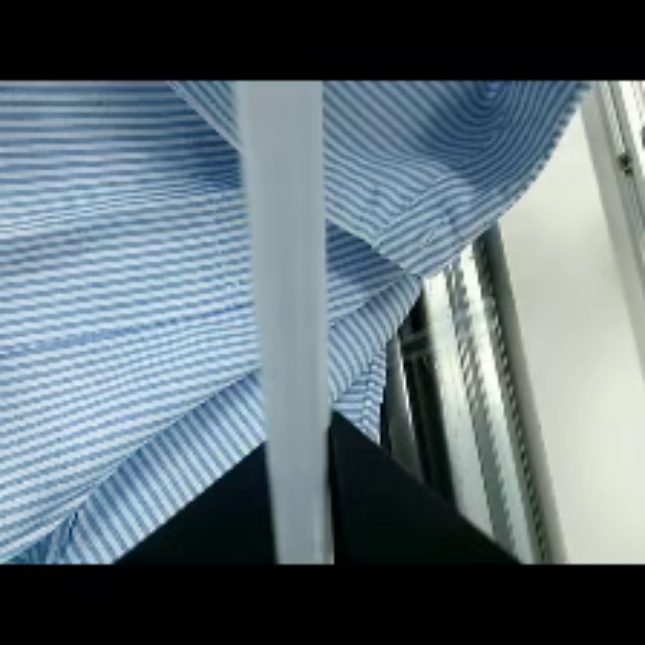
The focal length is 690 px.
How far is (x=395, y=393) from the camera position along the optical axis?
12.37 inches

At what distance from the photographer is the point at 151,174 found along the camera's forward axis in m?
0.259

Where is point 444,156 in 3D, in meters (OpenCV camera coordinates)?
(0.054, -0.066, 0.258)

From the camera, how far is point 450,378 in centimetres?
31.9

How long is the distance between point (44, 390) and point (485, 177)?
0.171 meters

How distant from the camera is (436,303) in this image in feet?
1.065

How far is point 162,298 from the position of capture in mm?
254

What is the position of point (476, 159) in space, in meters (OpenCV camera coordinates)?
(0.065, -0.064, 0.255)

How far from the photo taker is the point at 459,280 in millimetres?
328

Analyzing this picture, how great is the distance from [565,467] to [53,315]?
0.233m

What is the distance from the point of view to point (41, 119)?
0.799 ft

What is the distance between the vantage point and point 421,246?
0.242 meters

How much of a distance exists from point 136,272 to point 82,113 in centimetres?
6.0

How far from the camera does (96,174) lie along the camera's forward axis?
249 mm

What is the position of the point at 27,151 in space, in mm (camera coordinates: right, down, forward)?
(-95, -63, 240)

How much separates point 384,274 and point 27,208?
0.452 feet

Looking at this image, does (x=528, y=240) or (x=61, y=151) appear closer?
(x=61, y=151)

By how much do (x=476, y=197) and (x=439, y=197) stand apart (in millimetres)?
13

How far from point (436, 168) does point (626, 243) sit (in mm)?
149

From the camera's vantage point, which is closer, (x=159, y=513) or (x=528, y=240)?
(x=159, y=513)
